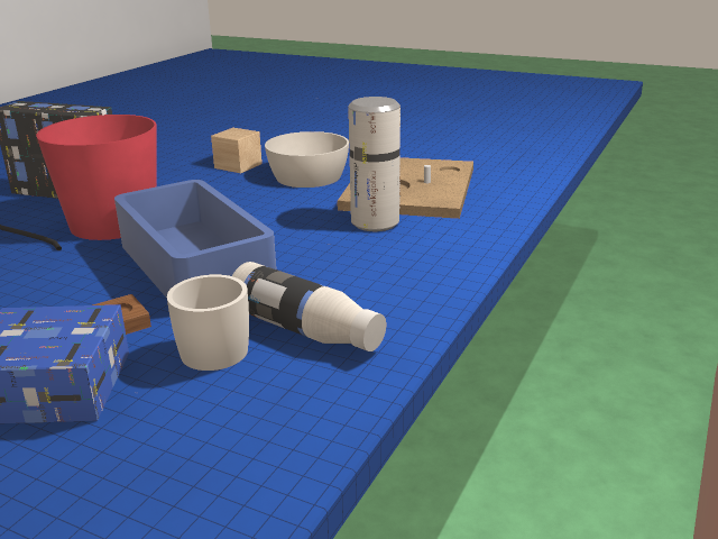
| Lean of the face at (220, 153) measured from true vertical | 0 degrees |
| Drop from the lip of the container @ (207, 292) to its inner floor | 4.8 cm |
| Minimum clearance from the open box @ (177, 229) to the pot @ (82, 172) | 0.7 cm |
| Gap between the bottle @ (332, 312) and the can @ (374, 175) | 17.2 cm |
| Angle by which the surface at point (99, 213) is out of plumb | 8 degrees |
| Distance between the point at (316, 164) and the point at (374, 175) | 15.6 cm |
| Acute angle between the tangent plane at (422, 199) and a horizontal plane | 0 degrees |
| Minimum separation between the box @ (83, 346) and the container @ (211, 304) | 3.7 cm |
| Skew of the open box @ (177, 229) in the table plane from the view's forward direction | 32 degrees |
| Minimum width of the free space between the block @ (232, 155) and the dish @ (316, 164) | 3.3 cm |
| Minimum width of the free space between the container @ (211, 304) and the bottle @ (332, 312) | 1.7 cm |
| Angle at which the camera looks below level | 26 degrees |
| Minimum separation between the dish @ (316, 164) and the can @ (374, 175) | 10.1 cm |
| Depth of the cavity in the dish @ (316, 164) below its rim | 3.9 cm |
